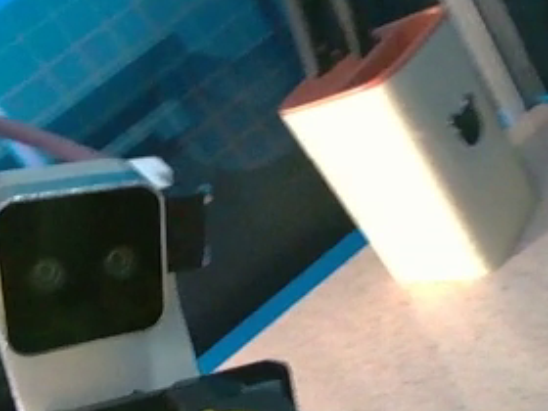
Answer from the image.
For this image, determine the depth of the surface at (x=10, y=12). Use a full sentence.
From the viewpoint of this photo, the surface at (x=10, y=12) is 732 mm away.
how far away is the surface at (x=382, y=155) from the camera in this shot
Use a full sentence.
The surface at (x=382, y=155) appears at a camera distance of 627 mm.
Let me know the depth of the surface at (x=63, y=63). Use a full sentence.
The scene depth at the surface at (x=63, y=63) is 756 mm.
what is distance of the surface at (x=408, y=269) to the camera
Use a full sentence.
The surface at (x=408, y=269) lies at roughly 712 mm from the camera.
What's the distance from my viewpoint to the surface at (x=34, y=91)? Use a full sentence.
The distance from the camera to the surface at (x=34, y=91) is 749 mm.
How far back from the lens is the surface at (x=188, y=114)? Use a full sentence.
From the viewpoint of this photo, the surface at (x=188, y=114) is 812 mm away.
